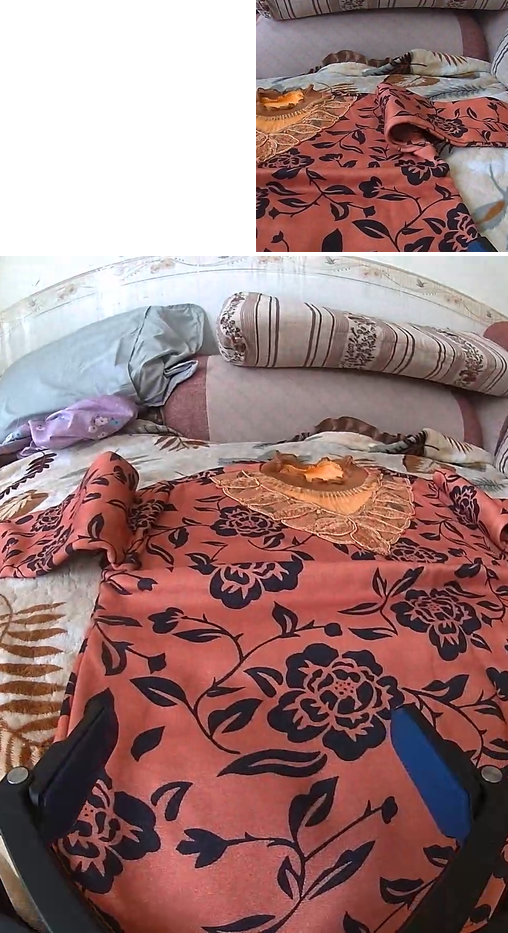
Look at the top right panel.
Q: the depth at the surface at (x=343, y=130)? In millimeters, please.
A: 379 millimeters
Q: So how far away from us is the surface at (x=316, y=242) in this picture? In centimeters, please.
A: 18.6 centimeters
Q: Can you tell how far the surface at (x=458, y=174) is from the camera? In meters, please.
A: 0.295 meters
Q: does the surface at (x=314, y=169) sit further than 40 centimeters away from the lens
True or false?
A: False
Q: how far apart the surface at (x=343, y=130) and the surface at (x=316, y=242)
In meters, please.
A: 0.212 meters
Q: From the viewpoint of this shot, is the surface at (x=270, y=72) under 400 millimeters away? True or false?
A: False
